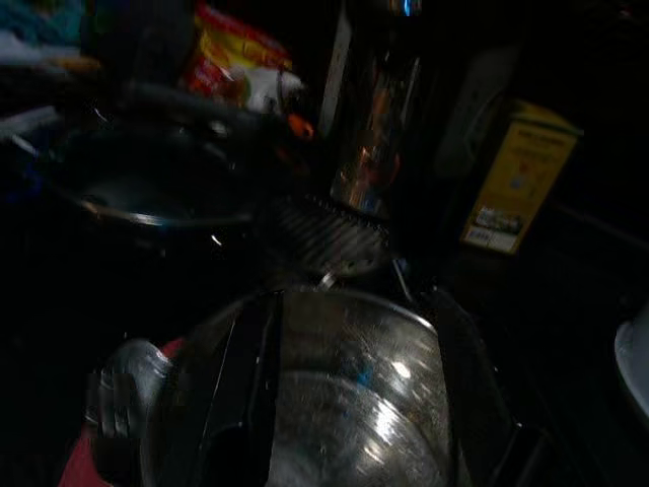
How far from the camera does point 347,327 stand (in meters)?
0.22

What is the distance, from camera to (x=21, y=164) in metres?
0.42

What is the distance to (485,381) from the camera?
0.245ft

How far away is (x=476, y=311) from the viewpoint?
0.289ft

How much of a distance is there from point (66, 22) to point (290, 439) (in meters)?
0.89

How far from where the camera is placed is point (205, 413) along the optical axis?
6.8 cm

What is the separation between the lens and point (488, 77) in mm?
342

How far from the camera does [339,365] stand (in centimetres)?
22.3

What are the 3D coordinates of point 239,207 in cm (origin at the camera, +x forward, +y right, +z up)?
(42.2, -8.7, 3.1)

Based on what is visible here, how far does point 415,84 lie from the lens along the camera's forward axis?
0.32 meters

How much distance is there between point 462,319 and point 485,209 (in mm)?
382

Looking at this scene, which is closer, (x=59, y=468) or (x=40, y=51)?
(x=59, y=468)

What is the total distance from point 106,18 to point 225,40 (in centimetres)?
16.3

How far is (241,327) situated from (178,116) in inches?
18.23

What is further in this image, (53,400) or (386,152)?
(386,152)

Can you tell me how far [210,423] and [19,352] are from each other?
0.820 ft

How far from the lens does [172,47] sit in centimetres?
60.4

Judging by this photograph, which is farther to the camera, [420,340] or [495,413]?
[420,340]

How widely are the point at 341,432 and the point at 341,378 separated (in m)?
0.03

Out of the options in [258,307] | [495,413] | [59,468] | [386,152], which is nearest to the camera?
[495,413]

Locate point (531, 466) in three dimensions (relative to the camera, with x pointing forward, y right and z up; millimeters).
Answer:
(65, 33, -36)

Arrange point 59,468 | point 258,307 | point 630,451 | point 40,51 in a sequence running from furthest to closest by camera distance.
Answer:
point 40,51, point 630,451, point 59,468, point 258,307

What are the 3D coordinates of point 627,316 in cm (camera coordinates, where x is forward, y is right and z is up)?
(41.0, 29.9, -7.8)
